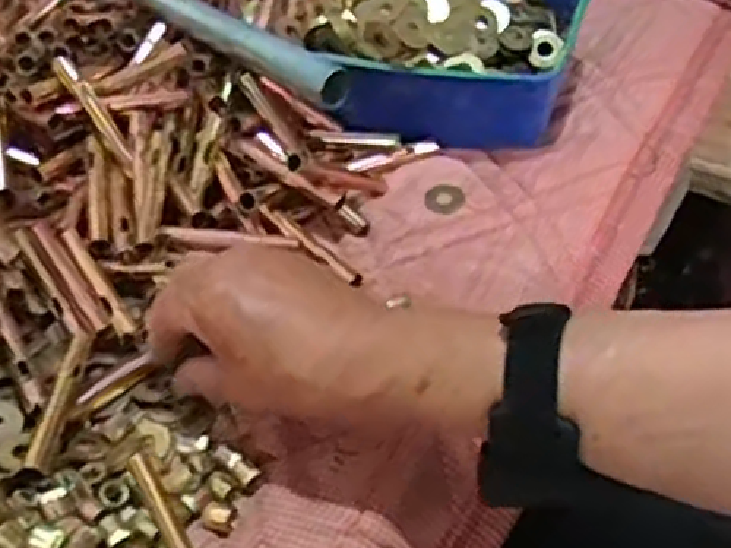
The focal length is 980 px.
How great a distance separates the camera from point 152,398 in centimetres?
49.1

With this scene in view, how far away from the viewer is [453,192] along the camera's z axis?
0.595 meters

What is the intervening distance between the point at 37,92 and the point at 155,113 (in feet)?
0.225

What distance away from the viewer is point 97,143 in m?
0.585

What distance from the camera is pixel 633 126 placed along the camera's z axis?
63.6 centimetres

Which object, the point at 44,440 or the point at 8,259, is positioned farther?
the point at 8,259

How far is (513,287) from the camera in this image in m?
0.535

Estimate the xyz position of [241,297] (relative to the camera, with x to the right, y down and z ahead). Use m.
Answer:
(-0.052, 0.010, 0.418)

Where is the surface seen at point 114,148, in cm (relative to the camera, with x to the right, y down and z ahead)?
(-14.8, -7.4, 58.3)

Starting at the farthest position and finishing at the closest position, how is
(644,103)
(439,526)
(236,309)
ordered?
(644,103) > (439,526) > (236,309)

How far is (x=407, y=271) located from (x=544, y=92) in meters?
0.138

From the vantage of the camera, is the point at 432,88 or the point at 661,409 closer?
the point at 661,409

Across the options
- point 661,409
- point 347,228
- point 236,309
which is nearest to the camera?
point 661,409

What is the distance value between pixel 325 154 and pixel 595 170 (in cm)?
17.2

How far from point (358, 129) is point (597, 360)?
0.990 ft

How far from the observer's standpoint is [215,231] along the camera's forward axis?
1.774ft

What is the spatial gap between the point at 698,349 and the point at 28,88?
0.423 m

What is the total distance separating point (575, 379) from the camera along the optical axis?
1.203 feet

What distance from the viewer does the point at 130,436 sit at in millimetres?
475

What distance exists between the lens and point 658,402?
0.349 metres

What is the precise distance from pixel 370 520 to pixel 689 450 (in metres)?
0.150

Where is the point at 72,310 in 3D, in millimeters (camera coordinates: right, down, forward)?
(-150, 19, 508)

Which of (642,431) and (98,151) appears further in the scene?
(98,151)
